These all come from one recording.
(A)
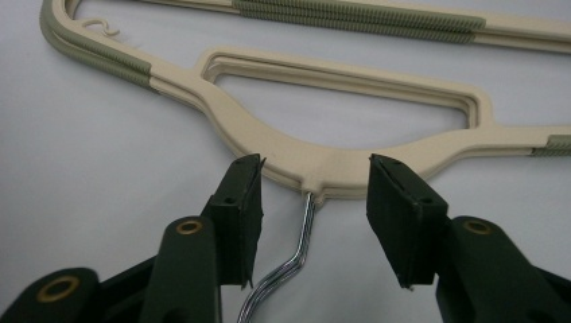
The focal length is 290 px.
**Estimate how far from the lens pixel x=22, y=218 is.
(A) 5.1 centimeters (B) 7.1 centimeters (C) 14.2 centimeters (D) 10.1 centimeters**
C

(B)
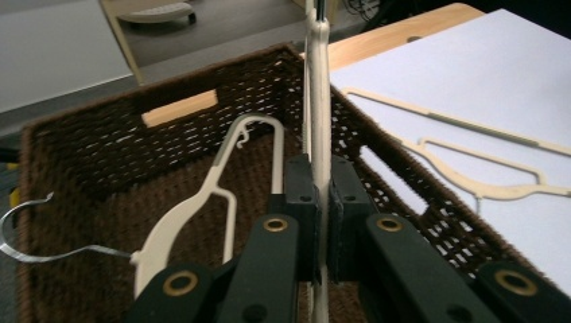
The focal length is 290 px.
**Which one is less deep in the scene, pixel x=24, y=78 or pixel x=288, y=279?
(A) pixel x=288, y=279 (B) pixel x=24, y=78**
A

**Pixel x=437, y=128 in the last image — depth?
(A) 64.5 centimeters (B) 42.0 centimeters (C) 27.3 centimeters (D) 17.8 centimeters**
B

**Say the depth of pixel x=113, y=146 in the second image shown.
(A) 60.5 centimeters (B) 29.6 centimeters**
B

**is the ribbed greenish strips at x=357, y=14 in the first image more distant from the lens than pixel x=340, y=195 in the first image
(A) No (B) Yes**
B

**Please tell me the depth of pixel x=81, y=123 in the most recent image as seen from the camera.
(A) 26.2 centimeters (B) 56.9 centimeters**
A

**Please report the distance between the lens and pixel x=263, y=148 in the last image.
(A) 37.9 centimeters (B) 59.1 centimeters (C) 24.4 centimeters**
A

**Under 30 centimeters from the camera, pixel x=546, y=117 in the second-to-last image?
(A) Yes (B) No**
A

